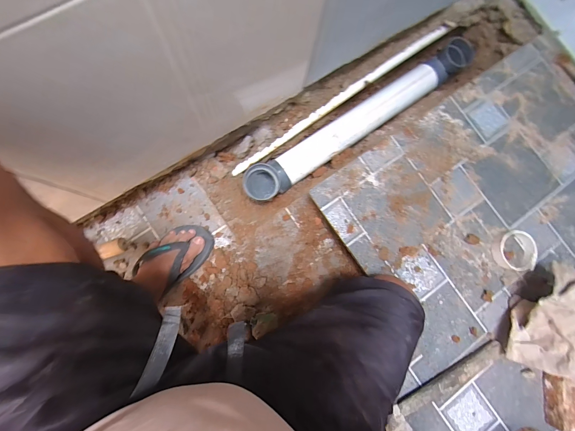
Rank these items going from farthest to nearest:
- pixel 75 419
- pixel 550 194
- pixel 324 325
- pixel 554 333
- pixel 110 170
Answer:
pixel 550 194, pixel 554 333, pixel 110 170, pixel 324 325, pixel 75 419

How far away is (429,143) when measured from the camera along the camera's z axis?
2.322 ft

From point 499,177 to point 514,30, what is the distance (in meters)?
0.45

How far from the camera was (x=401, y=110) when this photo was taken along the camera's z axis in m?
0.88

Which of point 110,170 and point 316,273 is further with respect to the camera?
point 316,273

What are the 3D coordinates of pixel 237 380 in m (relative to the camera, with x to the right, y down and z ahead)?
(-0.069, 0.225, 0.391)

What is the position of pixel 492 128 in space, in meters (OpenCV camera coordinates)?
(0.525, -0.223, 0.733)

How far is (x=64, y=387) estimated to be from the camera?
0.27 m

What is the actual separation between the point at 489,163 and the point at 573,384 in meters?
0.52

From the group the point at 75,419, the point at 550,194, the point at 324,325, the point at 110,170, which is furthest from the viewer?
the point at 550,194

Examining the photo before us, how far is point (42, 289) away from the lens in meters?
0.25

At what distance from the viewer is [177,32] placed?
32.6cm

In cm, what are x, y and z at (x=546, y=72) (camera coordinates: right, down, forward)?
(69.3, -38.2, 76.5)

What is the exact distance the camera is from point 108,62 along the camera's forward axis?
1.076ft

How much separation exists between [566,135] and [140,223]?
1.11 metres

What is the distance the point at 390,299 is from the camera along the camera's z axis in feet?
1.68

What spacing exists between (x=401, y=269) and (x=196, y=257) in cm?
47.3

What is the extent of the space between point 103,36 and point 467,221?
757mm

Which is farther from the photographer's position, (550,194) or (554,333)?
(550,194)

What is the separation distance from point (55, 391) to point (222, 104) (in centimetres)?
46.7

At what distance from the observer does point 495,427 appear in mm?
629

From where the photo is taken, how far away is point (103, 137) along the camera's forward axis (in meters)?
0.44
